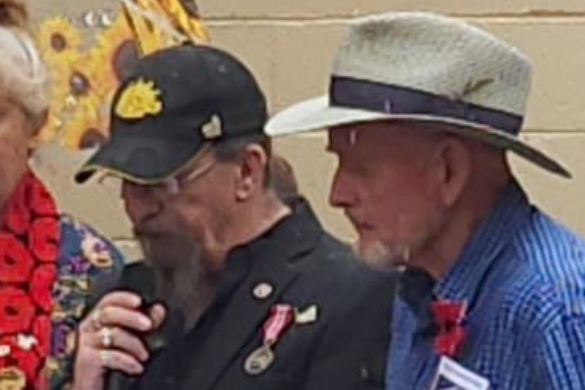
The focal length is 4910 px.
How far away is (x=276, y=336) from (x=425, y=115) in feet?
3.97

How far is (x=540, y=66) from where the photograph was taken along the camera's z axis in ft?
35.9

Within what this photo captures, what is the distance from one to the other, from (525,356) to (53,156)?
279 centimetres

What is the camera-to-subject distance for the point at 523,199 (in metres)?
6.71

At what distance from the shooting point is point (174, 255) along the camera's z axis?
7754 millimetres

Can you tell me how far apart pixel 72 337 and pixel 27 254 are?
193mm

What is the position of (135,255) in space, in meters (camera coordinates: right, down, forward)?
(-0.37, 0.14, 11.53)

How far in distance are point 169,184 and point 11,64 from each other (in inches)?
31.8

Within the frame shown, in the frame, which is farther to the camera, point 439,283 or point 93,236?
point 93,236

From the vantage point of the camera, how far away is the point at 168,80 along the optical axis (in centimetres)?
786

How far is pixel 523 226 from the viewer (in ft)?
21.7

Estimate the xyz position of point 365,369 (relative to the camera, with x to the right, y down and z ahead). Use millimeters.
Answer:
(113, 269, 7612)

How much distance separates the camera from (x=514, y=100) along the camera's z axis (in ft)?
22.0

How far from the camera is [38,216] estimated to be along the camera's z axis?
8553 millimetres

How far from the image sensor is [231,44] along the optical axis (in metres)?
11.4

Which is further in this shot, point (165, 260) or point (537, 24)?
point (537, 24)

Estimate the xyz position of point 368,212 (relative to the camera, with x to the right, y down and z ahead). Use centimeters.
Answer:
(10, 2, 665)

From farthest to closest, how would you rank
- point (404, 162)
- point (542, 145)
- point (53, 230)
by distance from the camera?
point (542, 145)
point (53, 230)
point (404, 162)

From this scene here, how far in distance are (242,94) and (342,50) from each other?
97 cm

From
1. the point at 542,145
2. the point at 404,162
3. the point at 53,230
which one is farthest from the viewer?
the point at 542,145

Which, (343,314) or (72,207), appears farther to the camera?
(72,207)

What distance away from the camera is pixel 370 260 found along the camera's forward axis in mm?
6682

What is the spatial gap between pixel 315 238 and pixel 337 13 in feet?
11.0
